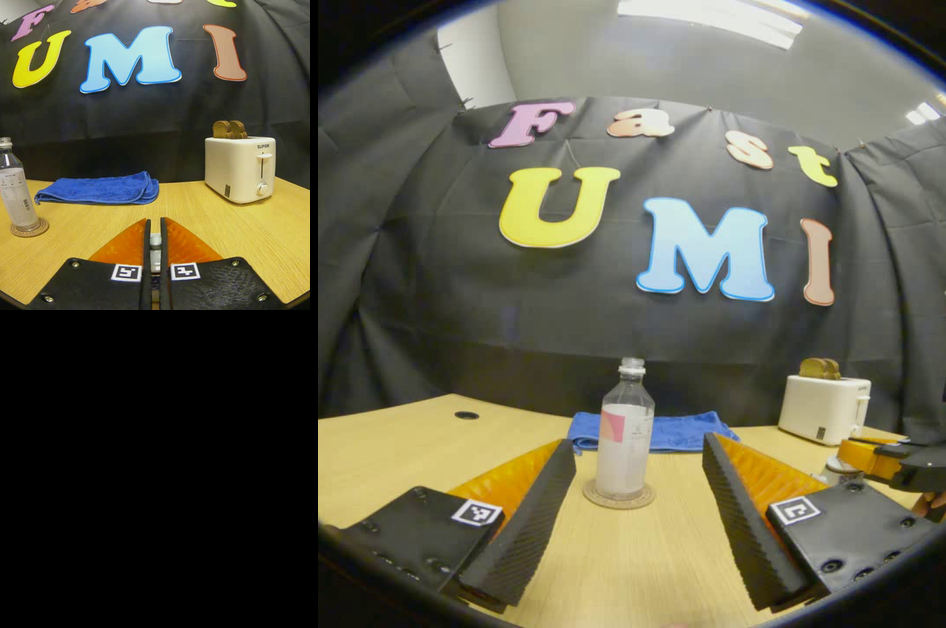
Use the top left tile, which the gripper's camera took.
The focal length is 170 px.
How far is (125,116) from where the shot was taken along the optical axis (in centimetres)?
51.4

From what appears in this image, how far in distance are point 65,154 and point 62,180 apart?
0.346ft

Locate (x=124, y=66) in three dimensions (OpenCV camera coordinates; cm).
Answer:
(-10.5, -34.0, 48.9)

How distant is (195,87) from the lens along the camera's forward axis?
1.654ft

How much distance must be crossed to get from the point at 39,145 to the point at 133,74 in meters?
0.455

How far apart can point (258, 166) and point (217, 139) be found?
14.3cm

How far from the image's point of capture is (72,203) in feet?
1.268

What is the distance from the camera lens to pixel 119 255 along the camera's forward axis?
0.276 ft

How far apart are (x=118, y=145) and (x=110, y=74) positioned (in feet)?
0.909

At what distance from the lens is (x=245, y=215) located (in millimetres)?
287

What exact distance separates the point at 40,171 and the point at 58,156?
0.431 feet

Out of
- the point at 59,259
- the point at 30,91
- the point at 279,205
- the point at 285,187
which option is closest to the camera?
the point at 59,259

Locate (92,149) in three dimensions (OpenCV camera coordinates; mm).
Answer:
(-210, -20, 531)

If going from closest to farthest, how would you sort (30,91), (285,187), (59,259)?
1. (59,259)
2. (285,187)
3. (30,91)

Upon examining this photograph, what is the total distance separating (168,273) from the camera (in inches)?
2.61

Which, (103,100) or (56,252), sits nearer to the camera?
(56,252)

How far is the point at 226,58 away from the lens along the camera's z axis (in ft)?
1.612

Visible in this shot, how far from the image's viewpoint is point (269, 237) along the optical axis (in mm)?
196

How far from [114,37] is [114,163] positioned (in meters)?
0.539

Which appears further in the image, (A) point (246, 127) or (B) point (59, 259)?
(A) point (246, 127)

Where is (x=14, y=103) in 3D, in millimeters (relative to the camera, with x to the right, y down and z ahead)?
(-594, -236, 486)

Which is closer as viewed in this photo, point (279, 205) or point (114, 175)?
point (279, 205)

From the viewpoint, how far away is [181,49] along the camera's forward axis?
0.485 m
